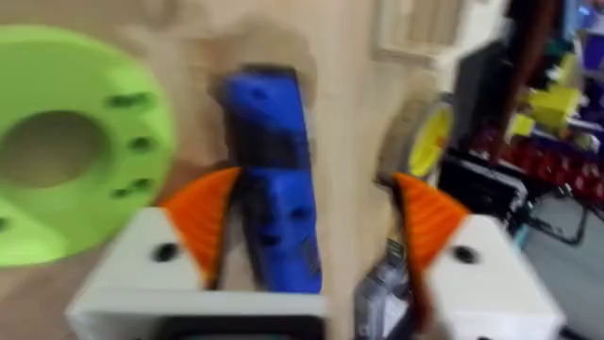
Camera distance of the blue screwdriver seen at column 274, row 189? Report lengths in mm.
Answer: 180
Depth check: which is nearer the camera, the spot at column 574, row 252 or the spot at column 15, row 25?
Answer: spot at column 15, row 25
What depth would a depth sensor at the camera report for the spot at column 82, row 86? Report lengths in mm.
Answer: 121
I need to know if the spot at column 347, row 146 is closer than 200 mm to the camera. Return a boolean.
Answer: False
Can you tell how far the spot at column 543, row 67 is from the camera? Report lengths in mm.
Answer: 1053
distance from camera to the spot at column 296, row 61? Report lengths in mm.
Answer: 217
